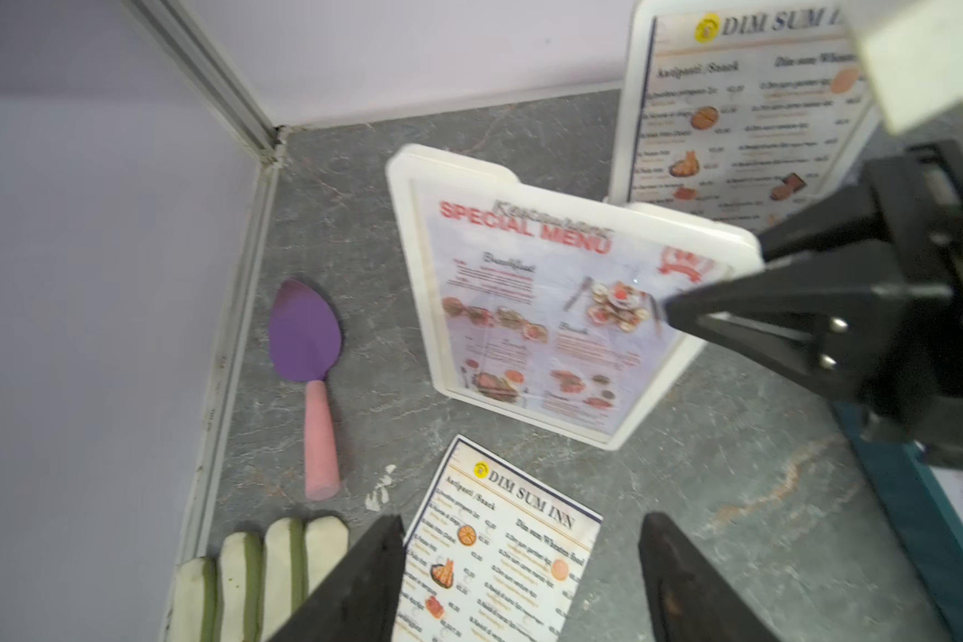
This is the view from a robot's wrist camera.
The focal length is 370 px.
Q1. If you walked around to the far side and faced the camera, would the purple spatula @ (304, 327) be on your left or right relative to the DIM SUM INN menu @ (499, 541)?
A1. Right

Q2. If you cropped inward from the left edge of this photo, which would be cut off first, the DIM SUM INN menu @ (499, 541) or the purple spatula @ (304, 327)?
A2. The purple spatula

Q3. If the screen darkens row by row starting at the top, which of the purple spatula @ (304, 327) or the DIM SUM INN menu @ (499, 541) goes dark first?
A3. The purple spatula

